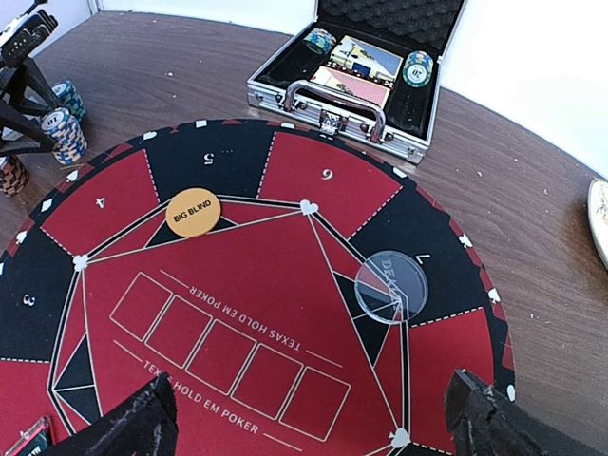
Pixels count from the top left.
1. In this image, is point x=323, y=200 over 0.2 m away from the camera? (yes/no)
yes
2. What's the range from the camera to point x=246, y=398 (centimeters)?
roughly 19.7 cm
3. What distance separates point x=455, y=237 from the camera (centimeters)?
roughly 28.5 cm
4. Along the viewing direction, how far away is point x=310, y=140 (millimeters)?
roughly 326 mm
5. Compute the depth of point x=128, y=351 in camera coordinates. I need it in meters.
roughly 0.201 m
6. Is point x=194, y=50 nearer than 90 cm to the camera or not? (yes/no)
yes
